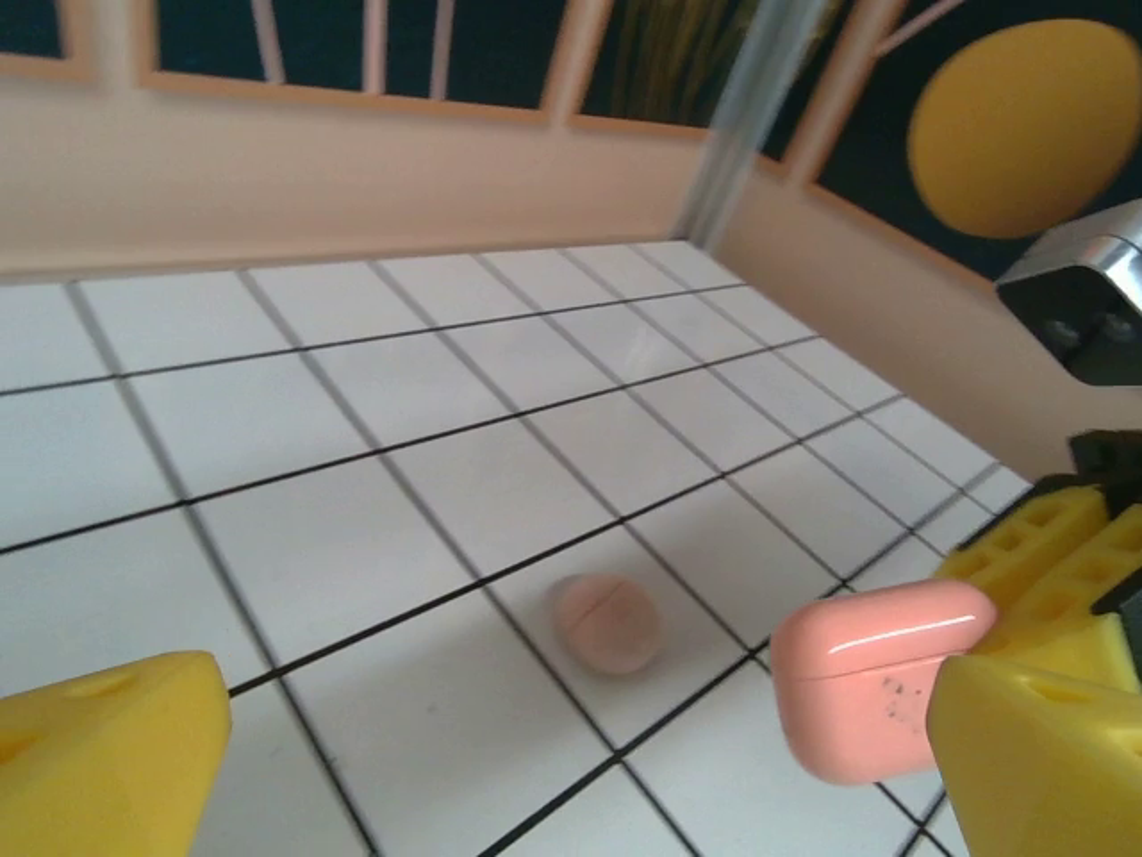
Is the case seen at x=875, y=688 most distant from the left or right edge of the photo?

Left.

Drag the case seen at x=875, y=688 horizontally toward the nearest side edge of the frame. Which of its sides is at the front, left or right?

Right.

